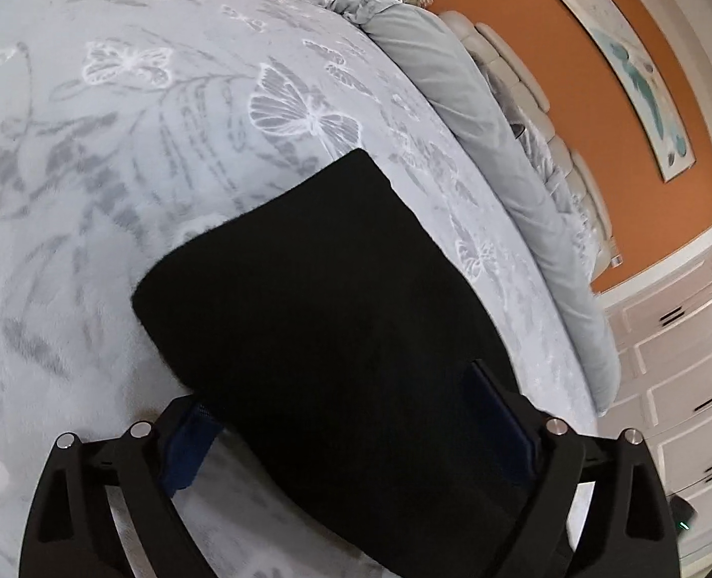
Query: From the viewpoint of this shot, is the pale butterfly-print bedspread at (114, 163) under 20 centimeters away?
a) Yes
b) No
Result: a)
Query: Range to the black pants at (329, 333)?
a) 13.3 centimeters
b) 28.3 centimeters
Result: a)
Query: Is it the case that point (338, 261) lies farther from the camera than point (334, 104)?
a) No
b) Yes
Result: a)
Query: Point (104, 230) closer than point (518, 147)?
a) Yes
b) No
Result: a)
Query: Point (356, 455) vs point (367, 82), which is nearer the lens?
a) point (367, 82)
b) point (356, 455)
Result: b)
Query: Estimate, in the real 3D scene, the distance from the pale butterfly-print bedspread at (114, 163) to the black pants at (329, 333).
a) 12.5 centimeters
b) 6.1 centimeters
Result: a)
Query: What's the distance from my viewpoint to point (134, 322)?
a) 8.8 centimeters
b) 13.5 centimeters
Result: a)
